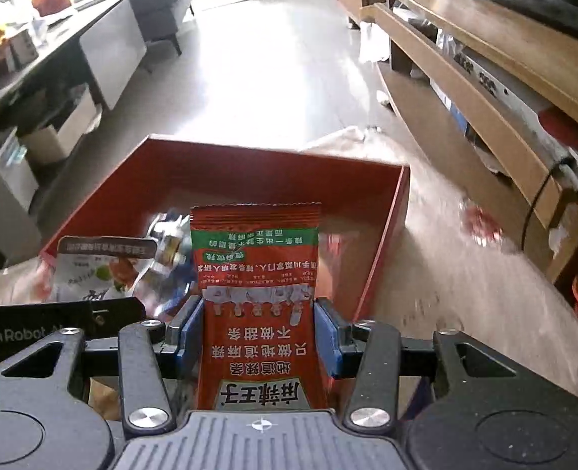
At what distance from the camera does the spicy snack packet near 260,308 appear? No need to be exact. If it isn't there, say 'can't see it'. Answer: That's 134mm.
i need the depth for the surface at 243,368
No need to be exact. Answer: 130mm.
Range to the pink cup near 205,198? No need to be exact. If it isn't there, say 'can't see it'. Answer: can't see it
